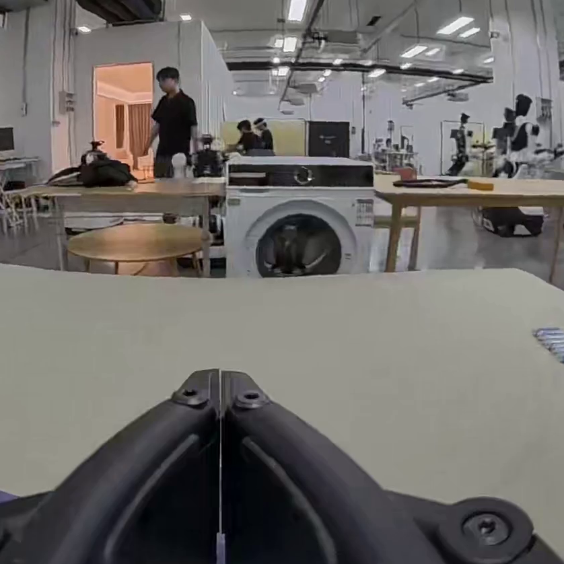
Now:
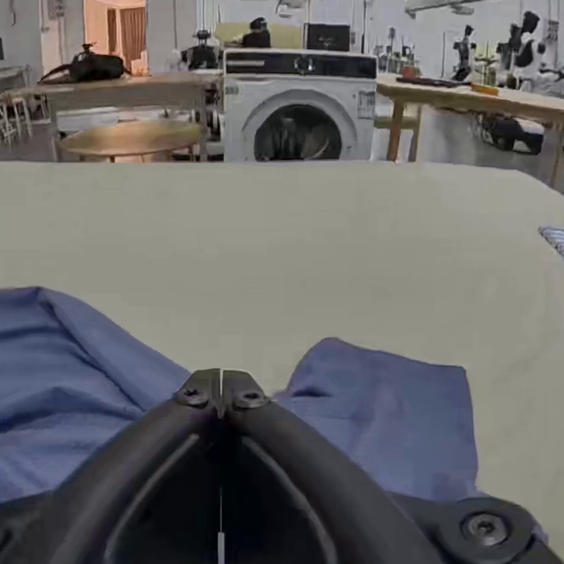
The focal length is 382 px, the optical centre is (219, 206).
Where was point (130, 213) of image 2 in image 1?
[135, 332]
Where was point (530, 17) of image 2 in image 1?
[522, 99]
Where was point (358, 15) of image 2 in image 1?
[357, 109]
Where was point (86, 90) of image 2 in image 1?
[93, 195]
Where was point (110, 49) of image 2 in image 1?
[117, 145]
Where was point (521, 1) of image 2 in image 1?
[513, 83]
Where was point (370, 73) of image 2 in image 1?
[368, 180]
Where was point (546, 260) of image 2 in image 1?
[540, 362]
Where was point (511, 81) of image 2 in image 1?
[508, 166]
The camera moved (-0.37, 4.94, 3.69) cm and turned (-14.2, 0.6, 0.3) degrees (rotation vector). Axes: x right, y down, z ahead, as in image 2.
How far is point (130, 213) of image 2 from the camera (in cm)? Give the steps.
In image 1: (135, 332)
Lens distortion: too large to triangulate
Depth by eye ≈ 66.5 cm
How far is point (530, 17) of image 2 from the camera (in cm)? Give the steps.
In image 1: (522, 99)
Lens distortion: too large to triangulate
Depth by eye ≈ 286.1 cm
